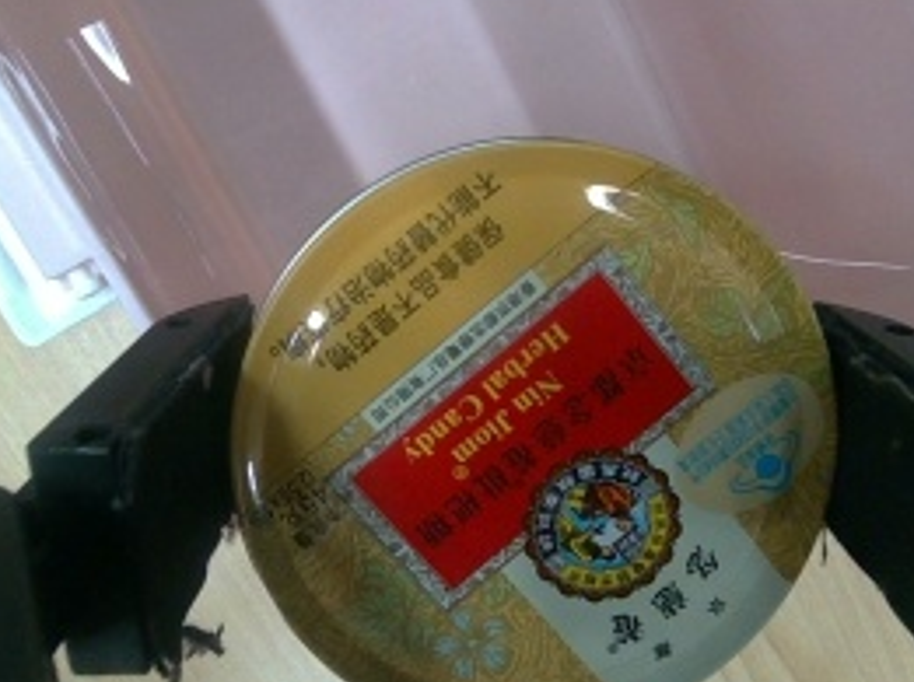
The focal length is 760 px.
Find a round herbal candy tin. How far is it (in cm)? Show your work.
Location: (534, 445)
Opposite edges: (236, 435), (831, 435)
Size in pixels = 831 - 236 = 595 px
Real size ≈ 6.7 cm
Depth = focal length · real size / size in pixels = 760 · 6.7 / 595 = 8.6 cm
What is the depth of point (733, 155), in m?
0.234
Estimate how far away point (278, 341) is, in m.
0.083
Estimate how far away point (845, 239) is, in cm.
19.1
